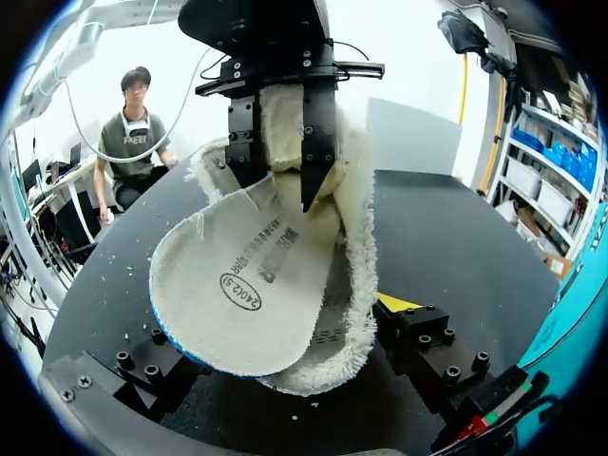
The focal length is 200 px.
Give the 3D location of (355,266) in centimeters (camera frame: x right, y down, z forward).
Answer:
(2.4, 1.9, 9.2)

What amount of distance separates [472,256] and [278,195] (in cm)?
21.9

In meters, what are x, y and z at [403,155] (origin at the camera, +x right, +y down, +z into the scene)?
(0.202, -0.147, 0.362)

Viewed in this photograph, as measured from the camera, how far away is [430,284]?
141mm

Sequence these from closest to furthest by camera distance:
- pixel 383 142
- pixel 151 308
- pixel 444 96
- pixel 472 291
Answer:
pixel 151 308 → pixel 472 291 → pixel 383 142 → pixel 444 96

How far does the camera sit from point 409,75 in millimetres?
1209

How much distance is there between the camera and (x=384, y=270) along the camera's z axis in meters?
0.157

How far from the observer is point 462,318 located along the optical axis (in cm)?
10.9

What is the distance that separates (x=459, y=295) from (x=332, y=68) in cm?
19.7

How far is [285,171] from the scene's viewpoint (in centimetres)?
14.4

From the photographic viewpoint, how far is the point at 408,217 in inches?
9.02

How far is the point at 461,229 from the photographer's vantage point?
8.37 inches

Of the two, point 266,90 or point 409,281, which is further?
point 409,281

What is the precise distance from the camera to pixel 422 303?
0.416ft

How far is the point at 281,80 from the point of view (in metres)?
0.102

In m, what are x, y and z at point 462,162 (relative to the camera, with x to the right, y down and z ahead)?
(1.723, -0.696, 1.630)

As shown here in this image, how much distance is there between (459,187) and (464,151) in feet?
6.485

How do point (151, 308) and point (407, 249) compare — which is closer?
point (151, 308)

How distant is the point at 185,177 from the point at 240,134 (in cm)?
26.4

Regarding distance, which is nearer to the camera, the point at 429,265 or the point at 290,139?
the point at 290,139

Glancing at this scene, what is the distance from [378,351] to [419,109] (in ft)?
1.361

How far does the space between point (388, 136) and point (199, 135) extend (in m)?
1.499

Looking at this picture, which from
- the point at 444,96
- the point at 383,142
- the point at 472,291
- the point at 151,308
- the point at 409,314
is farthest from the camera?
the point at 444,96
